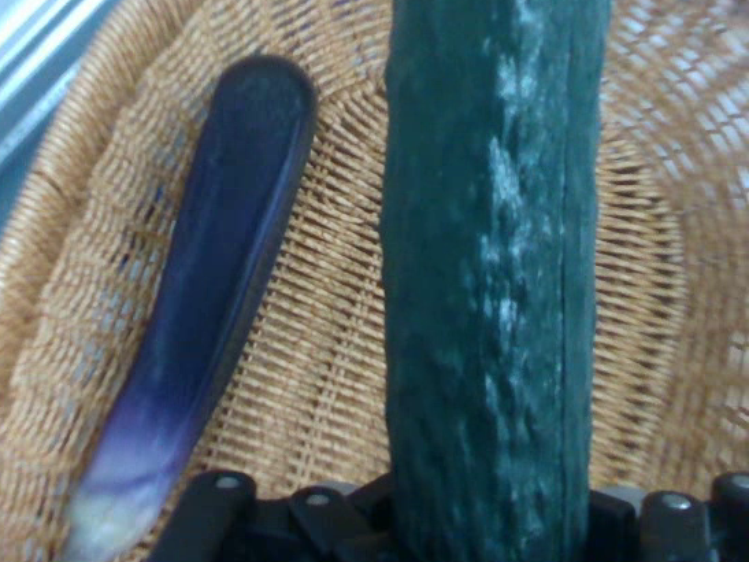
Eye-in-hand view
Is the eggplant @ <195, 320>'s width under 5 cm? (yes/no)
Yes
